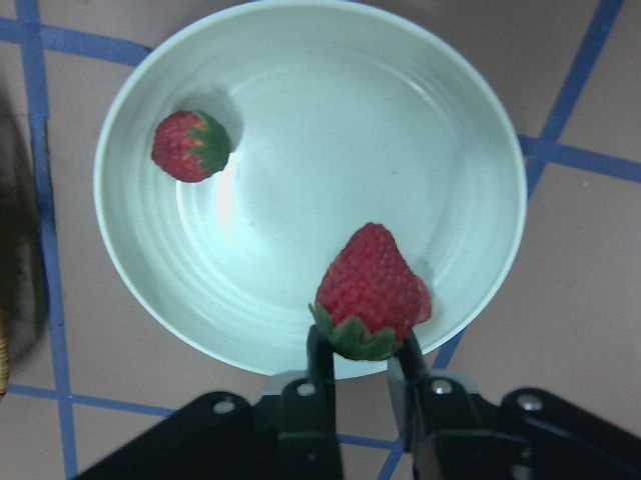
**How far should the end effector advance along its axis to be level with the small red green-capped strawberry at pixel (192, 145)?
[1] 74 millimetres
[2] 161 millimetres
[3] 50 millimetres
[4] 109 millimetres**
[3] 50 millimetres

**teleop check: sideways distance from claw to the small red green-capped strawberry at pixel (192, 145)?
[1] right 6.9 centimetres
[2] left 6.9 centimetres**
[2] left 6.9 centimetres

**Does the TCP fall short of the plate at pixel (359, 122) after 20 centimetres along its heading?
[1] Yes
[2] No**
[2] No

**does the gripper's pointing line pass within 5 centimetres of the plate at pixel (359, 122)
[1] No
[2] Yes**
[1] No

